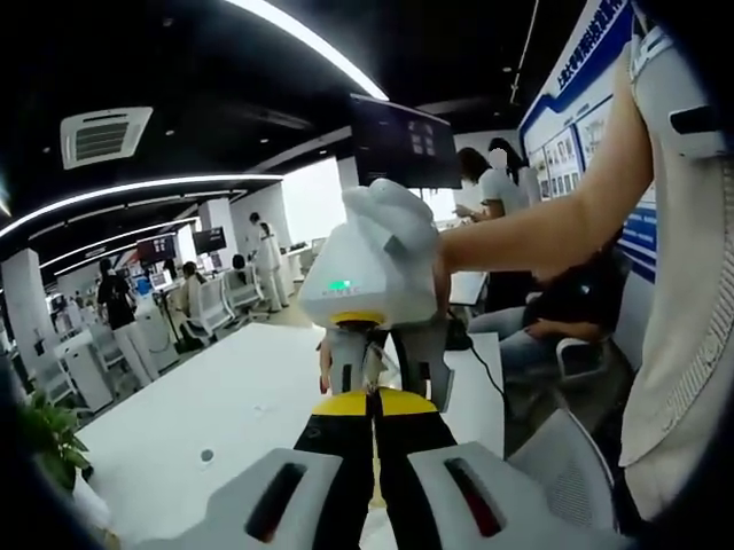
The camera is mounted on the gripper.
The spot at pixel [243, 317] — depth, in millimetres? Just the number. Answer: 3236
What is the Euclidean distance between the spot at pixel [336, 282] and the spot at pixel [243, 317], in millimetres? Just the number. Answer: 3711
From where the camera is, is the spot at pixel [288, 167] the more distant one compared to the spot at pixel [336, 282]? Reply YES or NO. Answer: YES.
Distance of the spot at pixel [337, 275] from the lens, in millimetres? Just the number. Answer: 116
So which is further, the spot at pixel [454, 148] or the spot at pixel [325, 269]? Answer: spot at pixel [454, 148]
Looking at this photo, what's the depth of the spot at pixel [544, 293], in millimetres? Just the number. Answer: 1029
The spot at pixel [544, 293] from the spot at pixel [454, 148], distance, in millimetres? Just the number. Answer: 864
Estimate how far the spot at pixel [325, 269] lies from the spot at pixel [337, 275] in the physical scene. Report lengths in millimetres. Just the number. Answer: 8
